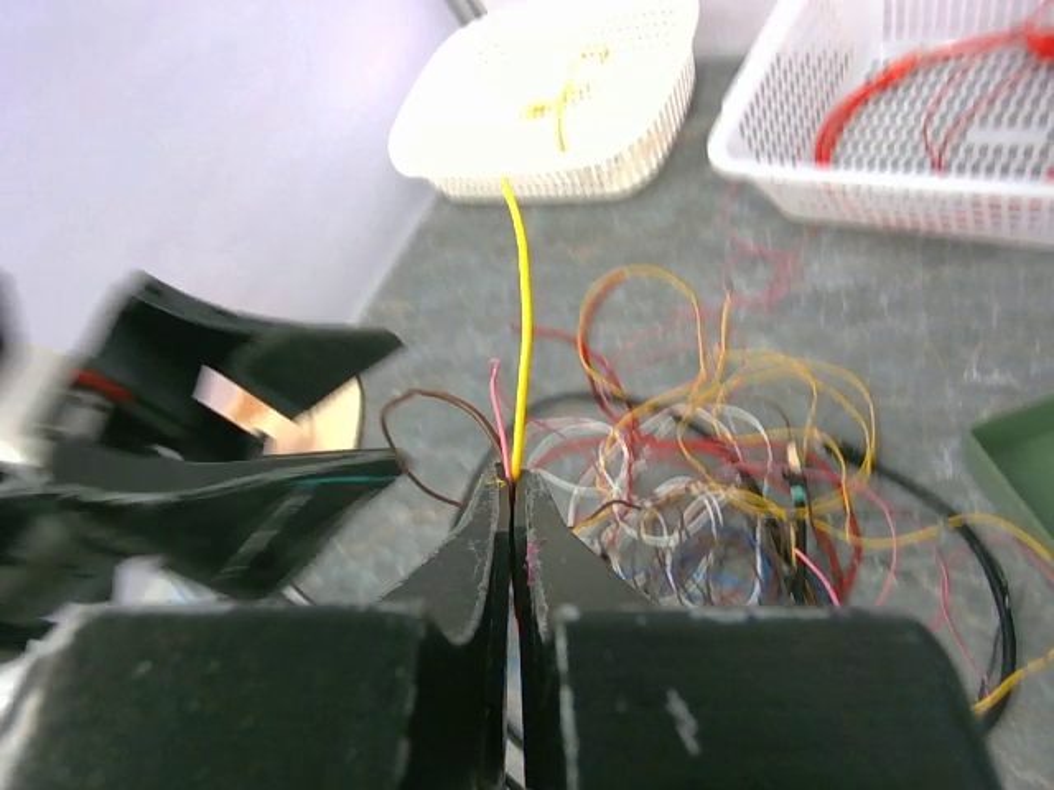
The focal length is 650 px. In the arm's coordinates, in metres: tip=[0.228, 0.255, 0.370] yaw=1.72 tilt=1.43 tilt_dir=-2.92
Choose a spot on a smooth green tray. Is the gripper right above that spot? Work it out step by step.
Smooth green tray: at (1008, 451)
Going straight down, the gripper lands at: (785, 674)
Offset right in the picture ≈ 0.164 m
Offset up in the picture ≈ 0.119 m
Picture right, in the arm's axes = (cos(yaw), sin(yaw)) = (cos(1.72), sin(1.72)) = (-0.149, 0.989)
Picture up, in the arm's axes = (-sin(yaw), cos(yaw)) = (-0.989, -0.149)
Move = offset right × picture right + offset up × picture up = 0.164 × (-0.149, 0.989) + 0.119 × (-0.989, -0.149) = (-0.142, 0.144) m
Target = tip + move = (0.228, 0.255) + (-0.142, 0.144) = (0.086, 0.399) m
Length of the move = √((-0.142)² + 0.144²) = 0.202 m
Lined up (within 0.02 m)? 0.202 ≥ 0.02, so no
